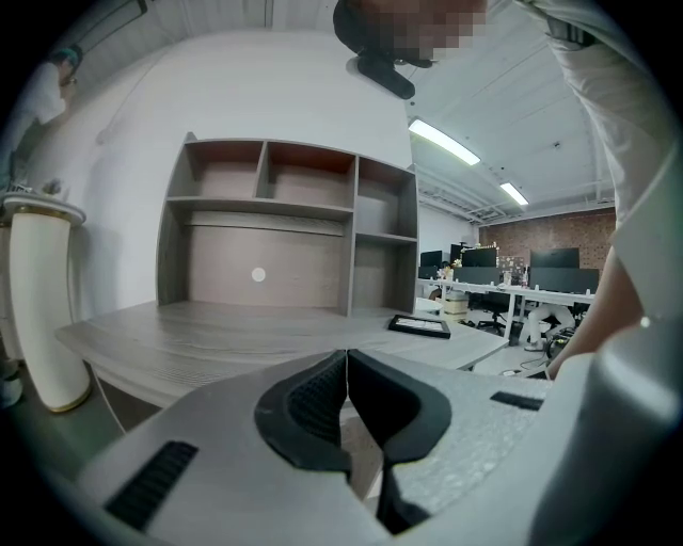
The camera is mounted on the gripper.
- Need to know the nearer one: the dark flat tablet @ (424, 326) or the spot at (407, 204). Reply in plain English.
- Looking at the dark flat tablet @ (424, 326) and the spot at (407, 204), what sits nearer the lens is the dark flat tablet @ (424, 326).
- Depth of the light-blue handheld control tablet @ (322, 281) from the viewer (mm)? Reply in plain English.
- The camera can't see the light-blue handheld control tablet from here.
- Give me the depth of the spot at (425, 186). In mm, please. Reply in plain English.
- Measured from the camera, the spot at (425, 186) is 3309 millimeters away.
